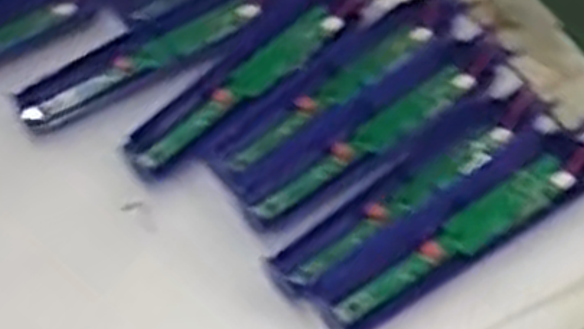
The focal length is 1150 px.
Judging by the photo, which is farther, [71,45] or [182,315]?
[71,45]

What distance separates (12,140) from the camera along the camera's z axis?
0.618m

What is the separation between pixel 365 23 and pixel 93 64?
0.501 ft

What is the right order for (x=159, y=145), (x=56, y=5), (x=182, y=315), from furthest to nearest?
(x=56, y=5), (x=159, y=145), (x=182, y=315)

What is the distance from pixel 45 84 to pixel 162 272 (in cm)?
14.3

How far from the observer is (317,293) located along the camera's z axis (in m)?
0.543

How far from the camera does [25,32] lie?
662 mm

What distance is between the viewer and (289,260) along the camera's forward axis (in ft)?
1.828

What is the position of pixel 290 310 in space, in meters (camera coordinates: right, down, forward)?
(0.000, 0.069, 0.542)

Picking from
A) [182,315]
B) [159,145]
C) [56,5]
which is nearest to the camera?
[182,315]

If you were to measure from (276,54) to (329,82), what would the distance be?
0.037 meters

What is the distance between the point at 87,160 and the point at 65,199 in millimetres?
25

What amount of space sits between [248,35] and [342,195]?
0.120 m

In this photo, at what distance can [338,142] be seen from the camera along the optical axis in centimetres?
59.6

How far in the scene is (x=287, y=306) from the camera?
544 mm

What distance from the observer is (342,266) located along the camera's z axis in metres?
0.551

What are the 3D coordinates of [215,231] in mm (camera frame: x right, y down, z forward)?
(-37, 33, 568)

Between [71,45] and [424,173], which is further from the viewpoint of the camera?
[71,45]

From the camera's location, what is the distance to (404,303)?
0.540 meters

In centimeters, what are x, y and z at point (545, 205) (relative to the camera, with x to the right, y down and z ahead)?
(12.5, 2.1, 56.0)

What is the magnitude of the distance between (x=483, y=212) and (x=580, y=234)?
48 millimetres

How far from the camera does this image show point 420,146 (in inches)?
23.17
